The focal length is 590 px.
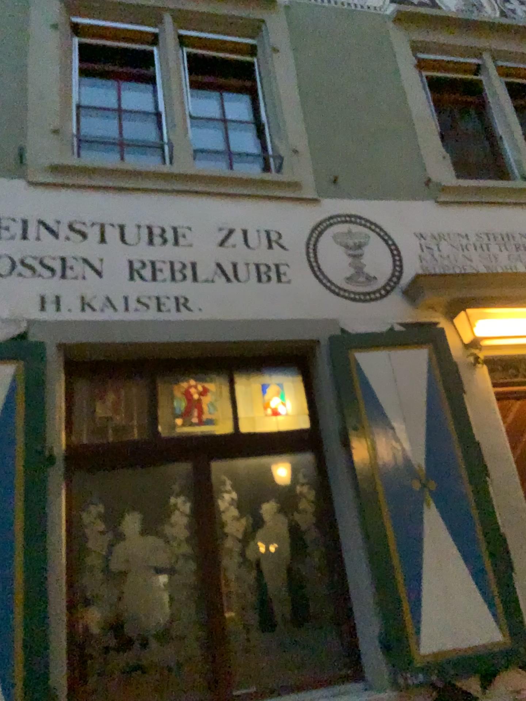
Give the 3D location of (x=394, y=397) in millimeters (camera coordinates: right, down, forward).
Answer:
(790, 321, 3502)

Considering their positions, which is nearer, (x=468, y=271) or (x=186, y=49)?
(x=468, y=271)

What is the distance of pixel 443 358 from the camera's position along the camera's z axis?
3.67 m

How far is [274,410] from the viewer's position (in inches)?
144

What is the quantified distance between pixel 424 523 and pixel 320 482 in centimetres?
64

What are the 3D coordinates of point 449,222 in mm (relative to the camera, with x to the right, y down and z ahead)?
(1365, -883, 4281)

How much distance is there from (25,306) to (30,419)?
0.67m

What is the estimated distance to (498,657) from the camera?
9.91 ft

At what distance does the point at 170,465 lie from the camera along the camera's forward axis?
336 cm

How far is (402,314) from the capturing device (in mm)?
3865

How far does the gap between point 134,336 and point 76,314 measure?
35 centimetres

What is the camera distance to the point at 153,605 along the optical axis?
3062 millimetres

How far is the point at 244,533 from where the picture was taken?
3.31 metres

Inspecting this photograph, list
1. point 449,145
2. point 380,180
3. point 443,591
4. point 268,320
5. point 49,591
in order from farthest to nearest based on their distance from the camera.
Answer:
point 449,145, point 380,180, point 268,320, point 443,591, point 49,591

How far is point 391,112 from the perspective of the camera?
4609 millimetres

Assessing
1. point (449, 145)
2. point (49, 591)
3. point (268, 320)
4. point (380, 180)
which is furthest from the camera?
point (449, 145)

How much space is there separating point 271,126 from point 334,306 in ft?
5.23

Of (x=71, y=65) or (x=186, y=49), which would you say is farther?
(x=186, y=49)

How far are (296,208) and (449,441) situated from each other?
183 centimetres

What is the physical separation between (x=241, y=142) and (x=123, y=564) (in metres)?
3.02

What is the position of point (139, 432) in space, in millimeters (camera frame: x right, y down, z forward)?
(-707, 519, 3410)

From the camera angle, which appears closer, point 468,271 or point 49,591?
point 49,591

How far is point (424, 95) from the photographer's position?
4793 mm
